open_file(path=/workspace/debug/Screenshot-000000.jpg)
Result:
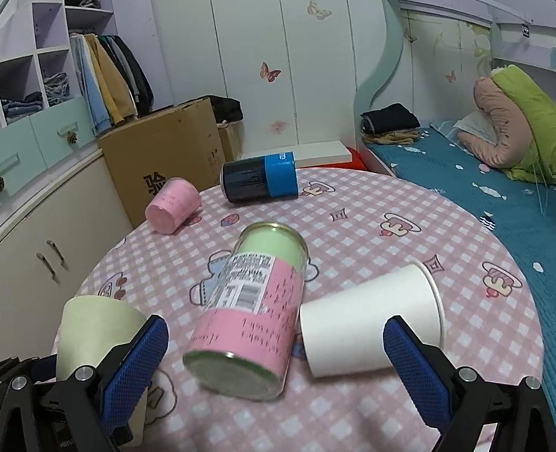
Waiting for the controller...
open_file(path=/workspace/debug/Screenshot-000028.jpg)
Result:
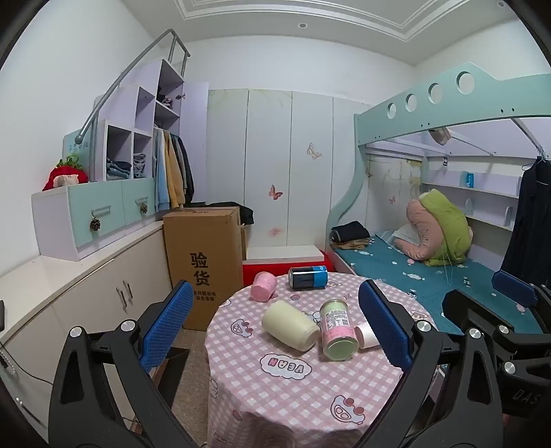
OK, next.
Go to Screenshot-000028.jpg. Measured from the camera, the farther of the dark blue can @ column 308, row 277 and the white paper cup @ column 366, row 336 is the dark blue can.
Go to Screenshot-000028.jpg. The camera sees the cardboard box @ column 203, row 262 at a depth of 121 cm.
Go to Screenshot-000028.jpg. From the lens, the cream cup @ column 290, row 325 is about 38 cm away.
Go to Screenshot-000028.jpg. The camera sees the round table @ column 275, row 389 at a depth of 28 cm.
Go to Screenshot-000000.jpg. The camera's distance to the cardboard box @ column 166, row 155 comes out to 98 cm.
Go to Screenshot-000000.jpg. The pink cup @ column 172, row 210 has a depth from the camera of 37 cm.
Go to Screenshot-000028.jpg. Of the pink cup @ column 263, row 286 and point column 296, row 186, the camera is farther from point column 296, row 186.
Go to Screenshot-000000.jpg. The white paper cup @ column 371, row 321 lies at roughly 15 cm from the camera.
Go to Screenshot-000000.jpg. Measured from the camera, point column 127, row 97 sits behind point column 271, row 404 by 93 cm.
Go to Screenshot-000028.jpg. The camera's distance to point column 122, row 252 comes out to 74 cm.
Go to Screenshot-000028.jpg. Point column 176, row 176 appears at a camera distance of 134 cm.
